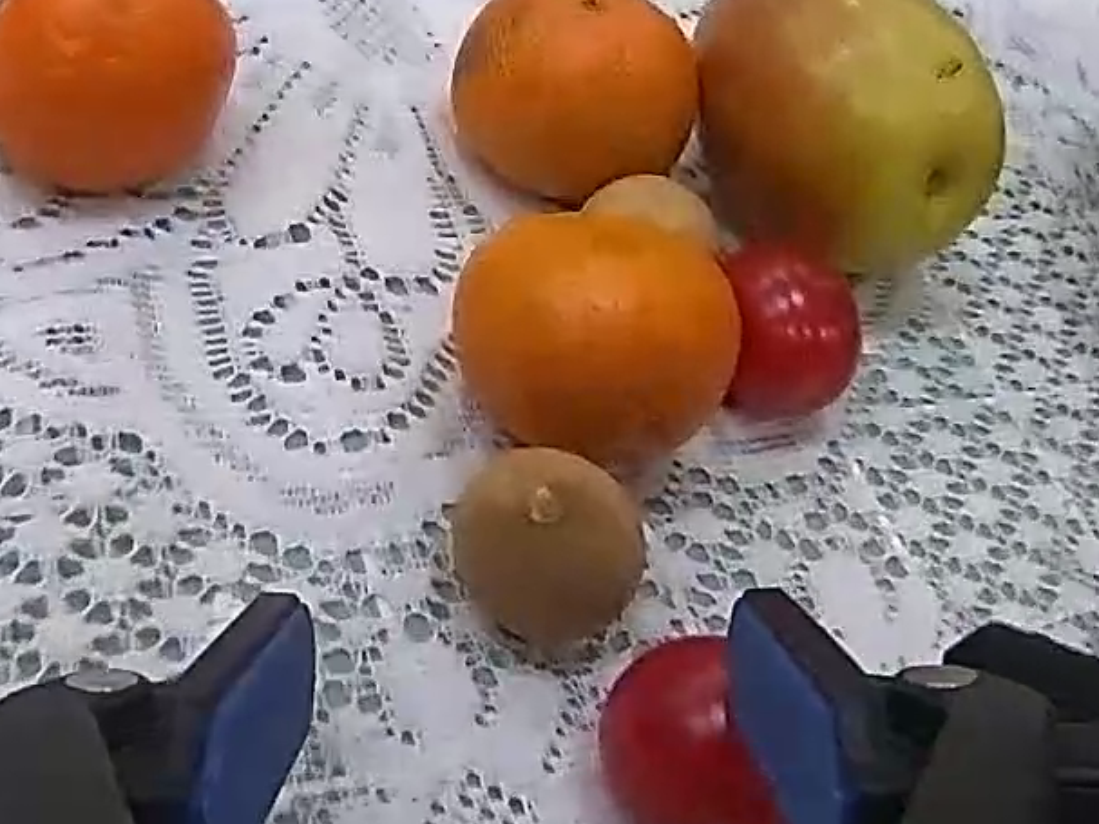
Prompt: Pushed sideways the short way to the frame's border, which border does the apple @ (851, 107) hit, right or left?
Response: Right.

Prompt: Imagine arms parked at each side of the frame. Which arm, left or right, would need to stretch more to reach the apple?
Response: Left.

